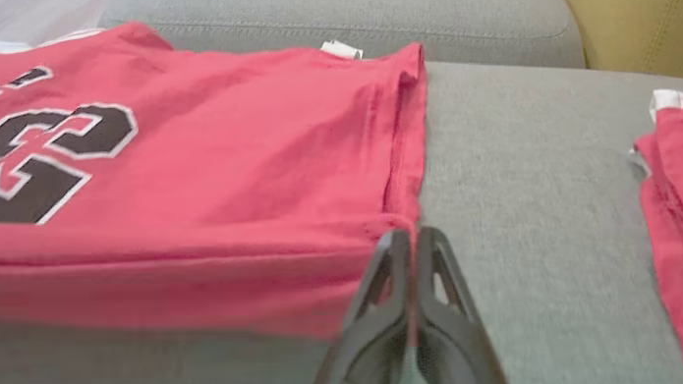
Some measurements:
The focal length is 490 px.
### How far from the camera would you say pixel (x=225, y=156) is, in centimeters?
Close to 23.9 centimeters.

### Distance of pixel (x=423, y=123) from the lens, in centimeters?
26.7 centimeters or so.

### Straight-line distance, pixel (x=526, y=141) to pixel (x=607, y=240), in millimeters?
They're about 79 millimeters apart.

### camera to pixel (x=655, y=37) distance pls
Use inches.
Roughly 17.3 inches.

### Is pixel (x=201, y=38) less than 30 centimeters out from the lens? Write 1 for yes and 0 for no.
0

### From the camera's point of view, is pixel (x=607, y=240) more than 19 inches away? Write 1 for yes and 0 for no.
0

